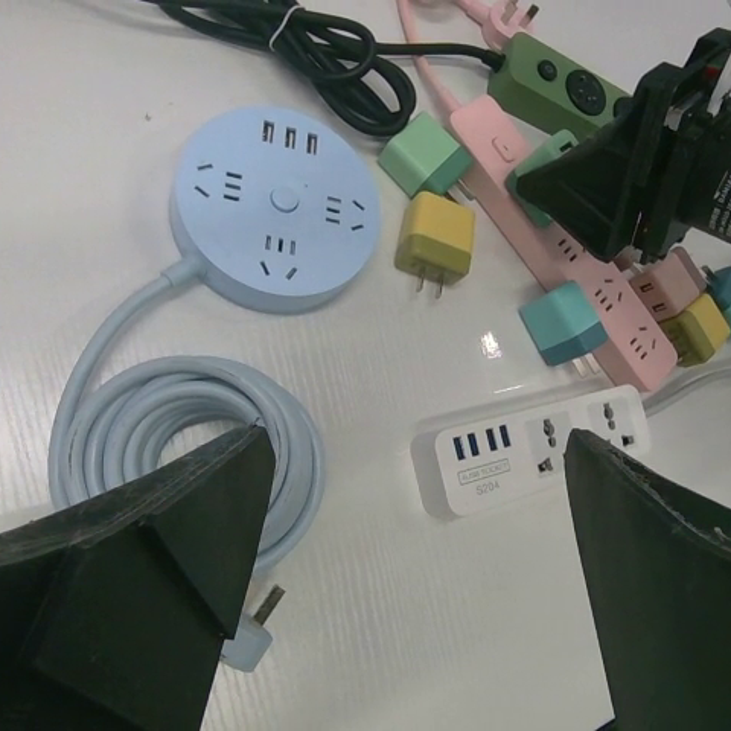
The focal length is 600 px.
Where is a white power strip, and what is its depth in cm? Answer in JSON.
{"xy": [494, 460], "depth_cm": 33.7}
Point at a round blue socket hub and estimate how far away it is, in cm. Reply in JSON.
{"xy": [273, 198], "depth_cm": 30.9}
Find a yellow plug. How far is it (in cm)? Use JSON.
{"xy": [436, 244], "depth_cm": 35.3}
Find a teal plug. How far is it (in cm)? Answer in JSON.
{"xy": [561, 320], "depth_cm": 37.3}
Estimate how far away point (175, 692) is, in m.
0.096
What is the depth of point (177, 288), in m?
0.307
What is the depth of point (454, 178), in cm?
37.1
